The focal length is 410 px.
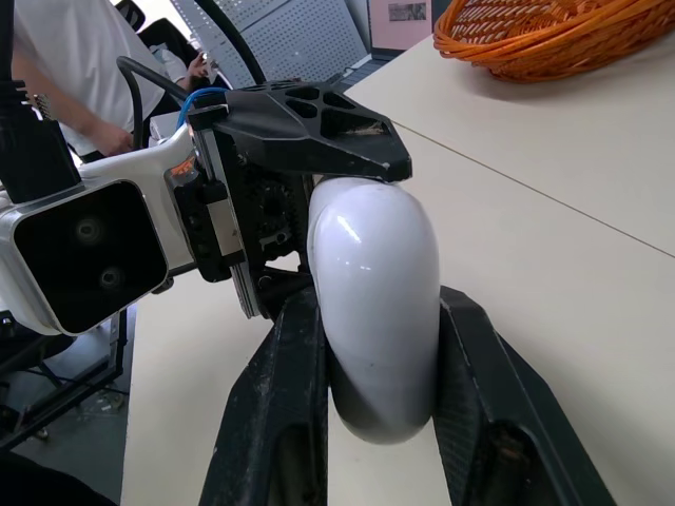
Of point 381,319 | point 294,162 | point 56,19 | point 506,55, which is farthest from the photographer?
point 56,19

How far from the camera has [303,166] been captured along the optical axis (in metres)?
0.087

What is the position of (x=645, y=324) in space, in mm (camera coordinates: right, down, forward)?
(174, 40, 230)

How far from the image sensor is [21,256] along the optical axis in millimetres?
123

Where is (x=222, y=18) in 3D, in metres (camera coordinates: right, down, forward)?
(-0.054, -0.108, 0.186)

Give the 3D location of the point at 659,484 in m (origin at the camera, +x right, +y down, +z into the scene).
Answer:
(0.142, 0.102, 0.181)

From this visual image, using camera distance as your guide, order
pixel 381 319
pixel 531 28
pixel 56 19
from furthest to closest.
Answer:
pixel 56 19, pixel 531 28, pixel 381 319

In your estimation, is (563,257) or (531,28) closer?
(563,257)

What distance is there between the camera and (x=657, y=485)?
0.181 m

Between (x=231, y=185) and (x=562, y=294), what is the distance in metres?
0.227

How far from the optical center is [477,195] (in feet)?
1.217

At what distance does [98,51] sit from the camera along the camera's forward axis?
100.4cm

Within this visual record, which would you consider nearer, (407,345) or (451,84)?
(407,345)

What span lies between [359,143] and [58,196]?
4.05 inches

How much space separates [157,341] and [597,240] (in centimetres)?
41.4

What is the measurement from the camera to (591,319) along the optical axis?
0.245 m

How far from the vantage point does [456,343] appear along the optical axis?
67 mm

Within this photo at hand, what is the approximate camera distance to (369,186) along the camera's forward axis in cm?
7.3

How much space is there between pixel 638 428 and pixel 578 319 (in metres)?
0.068

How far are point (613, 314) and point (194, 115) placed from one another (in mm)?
250

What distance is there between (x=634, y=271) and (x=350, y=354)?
26.0cm

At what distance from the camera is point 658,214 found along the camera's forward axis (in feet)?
0.898
